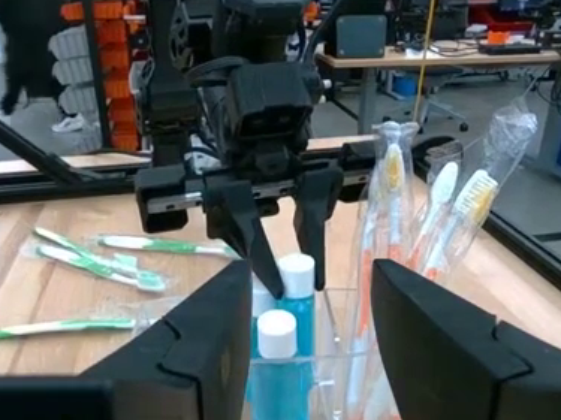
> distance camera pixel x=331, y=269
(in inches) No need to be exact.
20
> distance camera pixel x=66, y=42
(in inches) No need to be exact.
100
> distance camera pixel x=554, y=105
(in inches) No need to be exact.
113
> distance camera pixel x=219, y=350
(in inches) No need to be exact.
3
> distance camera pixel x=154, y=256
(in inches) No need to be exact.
21
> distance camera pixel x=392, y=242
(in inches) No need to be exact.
12
